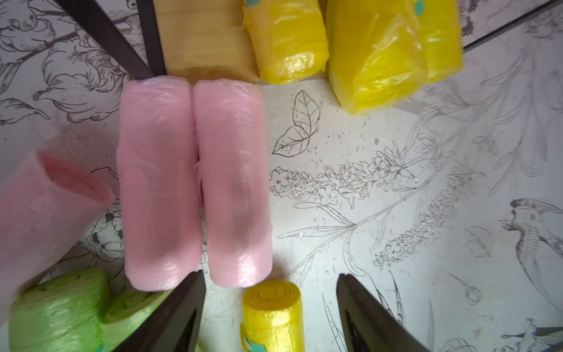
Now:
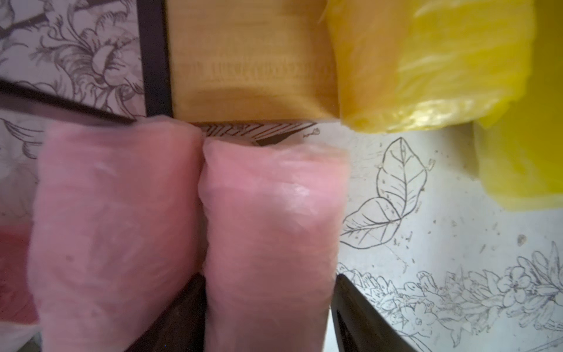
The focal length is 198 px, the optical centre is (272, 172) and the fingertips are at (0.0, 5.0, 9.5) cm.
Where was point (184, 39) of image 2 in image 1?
[170, 42]
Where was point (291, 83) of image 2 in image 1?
[234, 62]
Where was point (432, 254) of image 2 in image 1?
[330, 155]
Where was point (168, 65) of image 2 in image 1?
[163, 57]
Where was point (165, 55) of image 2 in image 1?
[160, 52]
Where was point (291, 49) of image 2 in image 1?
[232, 44]
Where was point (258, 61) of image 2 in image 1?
[215, 52]
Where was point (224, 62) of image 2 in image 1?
[195, 54]
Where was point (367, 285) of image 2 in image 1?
[296, 178]
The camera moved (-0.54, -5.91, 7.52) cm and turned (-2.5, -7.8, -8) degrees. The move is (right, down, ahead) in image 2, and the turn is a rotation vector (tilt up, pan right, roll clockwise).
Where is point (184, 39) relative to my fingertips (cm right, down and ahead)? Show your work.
Match in image 1: (170, 42)
Lens distortion: small
With the camera's turn undone = (170, 42) rotated by (2.5, 7.8, 8) degrees = (218, 26)
Disparity in x = 218 - 184 = 34 px
Pixels from centre = 218 - 272 = -54 px
Depth = (focal length × move right - pixels from centre × move ahead) / disparity = (198 × (-0.54) - (-54) × 7.52) / 34 = (-106.92 - (-406.08)) / 34 = 299.16 / 34 = 8.8 cm
Right of the camera ≈ -3.9 cm
Down from the camera ≈ -5.6 cm
Offset = (right, down, depth) - fingertips = (-3.9, -5.6, 8.8) - (0.0, 5.0, 9.5) = (-3.9, -10.6, -0.7) cm
Between the fingers? no
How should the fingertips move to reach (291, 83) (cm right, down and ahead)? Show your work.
Match in image 1: (234, 62)
Lens distortion: small, but non-square pixels can throw off triangulation
Depth ≈ 9.4 cm
Right of the camera ≈ 0.9 cm
Down from the camera ≈ -4.0 cm
Offset = (right, down, depth) - fingertips = (0.9, -4.0, 9.4) - (0.0, 5.0, 9.5) = (0.9, -9.0, -0.1) cm
Between the fingers? no
